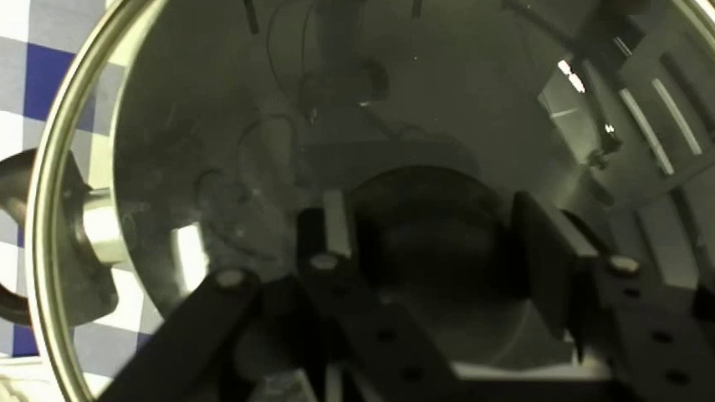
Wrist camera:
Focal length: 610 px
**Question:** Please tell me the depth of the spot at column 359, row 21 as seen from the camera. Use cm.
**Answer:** 20.4 centimeters

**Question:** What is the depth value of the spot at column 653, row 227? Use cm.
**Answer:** 21.8 centimeters

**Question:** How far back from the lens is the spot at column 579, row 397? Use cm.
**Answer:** 9.7 centimeters

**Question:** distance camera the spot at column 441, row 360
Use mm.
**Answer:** 94 millimeters

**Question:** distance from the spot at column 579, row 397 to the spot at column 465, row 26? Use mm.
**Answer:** 140 millimeters

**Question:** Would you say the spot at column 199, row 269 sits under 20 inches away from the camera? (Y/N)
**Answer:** Y

